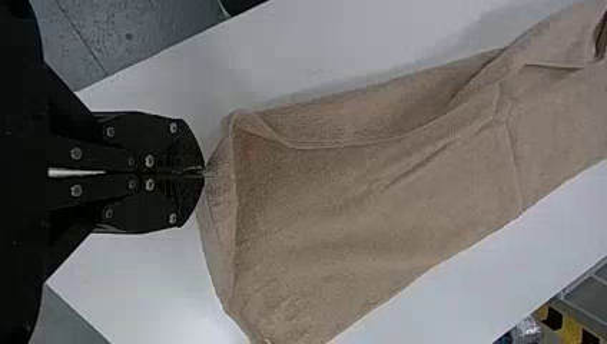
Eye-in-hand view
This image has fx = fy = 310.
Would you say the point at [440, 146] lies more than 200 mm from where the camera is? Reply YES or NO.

YES

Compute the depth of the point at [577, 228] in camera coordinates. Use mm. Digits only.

506

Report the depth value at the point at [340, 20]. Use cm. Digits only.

29.1

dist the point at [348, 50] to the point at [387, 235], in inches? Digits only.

8.4

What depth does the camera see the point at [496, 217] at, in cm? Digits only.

43.2

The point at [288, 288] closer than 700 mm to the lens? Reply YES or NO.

YES

